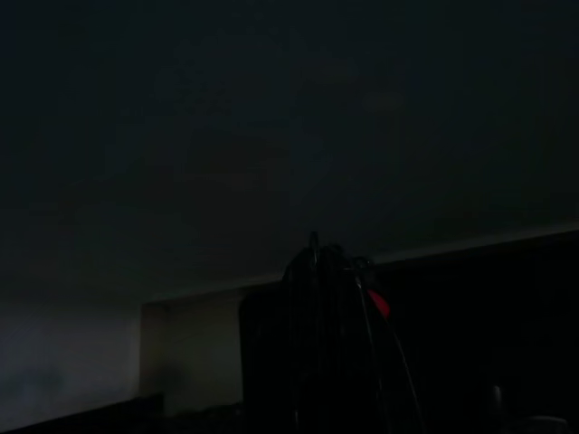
range to the spot at pixel [376, 396]:
6.3 cm
the spot at pixel [231, 75] z distance from camera:
17.3 cm
the spot at pixel [317, 318] camera range:
7.6 cm
distance from the spot at pixel [376, 396] to the spot at pixel [317, 318]:
1.9 cm
